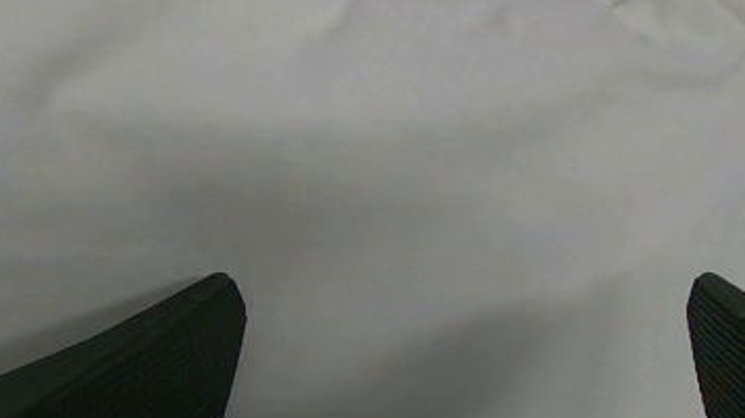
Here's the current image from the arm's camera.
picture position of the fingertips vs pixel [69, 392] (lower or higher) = Higher.
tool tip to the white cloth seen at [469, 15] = 2.6in.
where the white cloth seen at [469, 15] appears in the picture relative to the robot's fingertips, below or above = Above.
